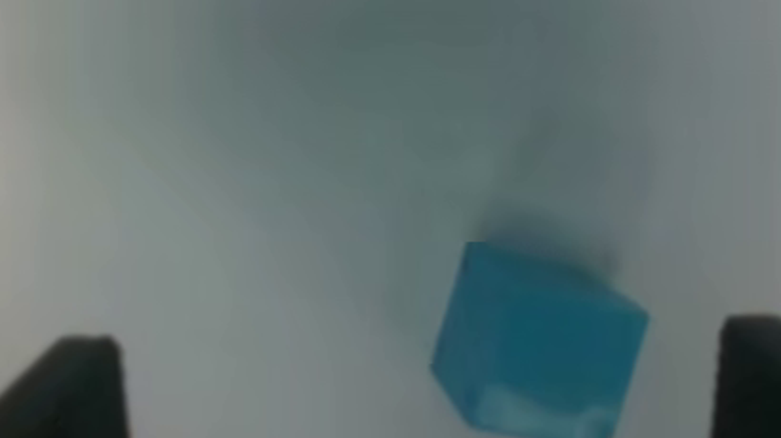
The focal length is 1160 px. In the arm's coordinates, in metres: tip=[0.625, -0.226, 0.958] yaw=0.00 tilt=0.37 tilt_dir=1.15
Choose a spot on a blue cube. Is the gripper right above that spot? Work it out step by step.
Blue cube: pixel (538, 351)
Going straight down, the gripper lands at: (244, 160)
Offset right in the picture ≈ 0.071 m
Offset up in the picture ≈ -0.045 m
Picture right, in the arm's axes = (cos(yaw), sin(yaw)) = (cos(0.00), sin(0.00)) = (1.000, 0.000)
Picture up, in the arm's axes = (-sin(yaw), cos(yaw)) = (0.000, 1.000)
Move = offset right × picture right + offset up × picture up = 0.071 × (1.000, 0.000) + (-0.045) × (0.000, 1.000) = (0.071, -0.045) m
New position = tip + move = (0.625, -0.226) + (0.071, -0.045) = (0.696, -0.271) m
Distance to move = √(0.071² + (-0.045)²) = 0.084 m
Lined up (within 0.02 m)? 0.084 ≥ 0.02, so no
